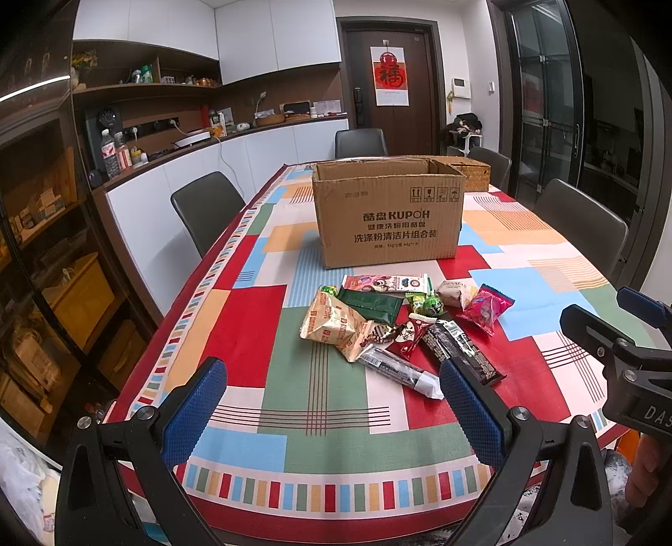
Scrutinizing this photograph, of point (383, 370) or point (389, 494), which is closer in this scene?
point (389, 494)

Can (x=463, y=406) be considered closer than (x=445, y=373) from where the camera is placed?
Yes

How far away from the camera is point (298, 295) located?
15.22 inches

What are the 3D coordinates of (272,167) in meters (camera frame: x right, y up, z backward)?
(-0.532, 1.034, -2.045)

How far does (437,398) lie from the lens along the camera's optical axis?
0.22 m

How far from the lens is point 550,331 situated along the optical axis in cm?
26.1

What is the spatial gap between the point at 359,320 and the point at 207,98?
8.738ft

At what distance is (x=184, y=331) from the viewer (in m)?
0.34

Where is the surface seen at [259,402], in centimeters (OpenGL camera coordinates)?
(-7.9, -12.5, -24.9)

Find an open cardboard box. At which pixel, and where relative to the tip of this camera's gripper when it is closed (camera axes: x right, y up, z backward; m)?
[388, 214], offset (0.081, 0.140, -0.235)

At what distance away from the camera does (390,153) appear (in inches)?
94.04

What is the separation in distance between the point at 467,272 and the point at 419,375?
0.747ft

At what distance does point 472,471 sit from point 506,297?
0.740 ft

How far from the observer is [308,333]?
27.1 centimetres

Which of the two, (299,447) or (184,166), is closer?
(299,447)

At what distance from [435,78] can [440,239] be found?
99.02 inches

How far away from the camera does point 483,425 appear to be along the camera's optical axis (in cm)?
6.5

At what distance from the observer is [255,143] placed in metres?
1.90

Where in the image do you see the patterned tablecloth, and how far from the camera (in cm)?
[251, 318], 35.4 cm
